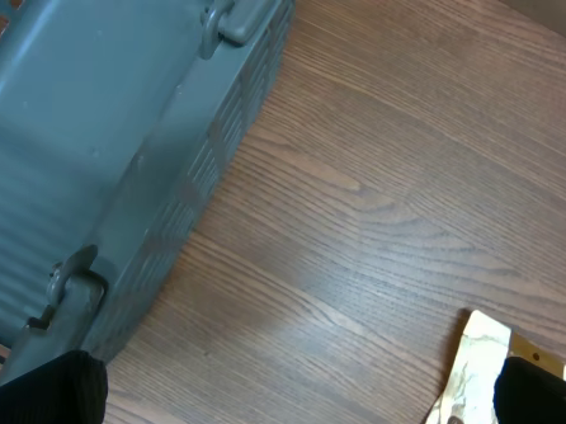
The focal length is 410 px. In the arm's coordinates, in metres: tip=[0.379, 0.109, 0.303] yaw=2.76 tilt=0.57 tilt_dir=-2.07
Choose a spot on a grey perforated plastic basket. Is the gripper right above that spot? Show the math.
Grey perforated plastic basket: at (41, 140)
Where the gripper would land: (271, 298)
Offset right in the image ≈ -0.225 m
Offset up in the image ≈ 0.150 m
Image right, in the arm's axes = (cos(yaw), sin(yaw)) = (cos(2.76), sin(2.76)) = (-0.928, 0.372)
Image up, in the arm's axes = (-sin(yaw), cos(yaw)) = (-0.372, -0.928)
Move = offset right × image right + offset up × image up = -0.225 × (-0.928, 0.372) + 0.150 × (-0.372, -0.928) = (0.153, -0.223) m
Target = tip + move = (0.379, 0.109) + (0.153, -0.223) = (0.532, -0.114) m
Length of the move = √(0.153² + (-0.223)²) = 0.270 m
Lined up (within 0.02 m)? 0.270 ≥ 0.02, so no
